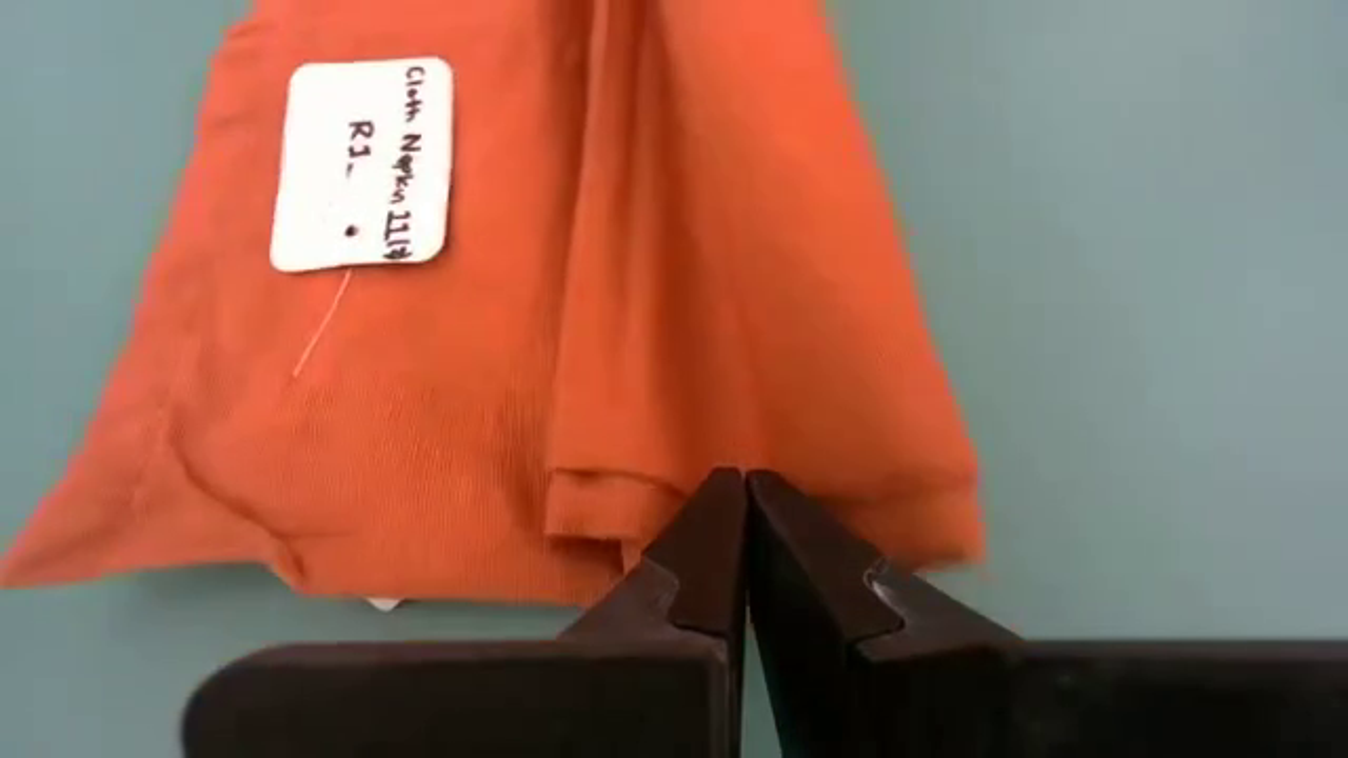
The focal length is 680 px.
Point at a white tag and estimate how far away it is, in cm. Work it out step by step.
Pixel: (367, 154)
Edge pixels: (283, 164), (449, 164)
Size in pixels = 449 − 283 = 166 px
Physical size ≈ 4.0 cm
Depth = focal length × physical size / size in pixels = 680 × 4.0 / 166 = 16.4 cm
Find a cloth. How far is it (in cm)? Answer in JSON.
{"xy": [653, 329], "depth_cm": 13.6}
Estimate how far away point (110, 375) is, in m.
0.144
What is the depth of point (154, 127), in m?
0.176
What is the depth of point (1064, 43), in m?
0.214
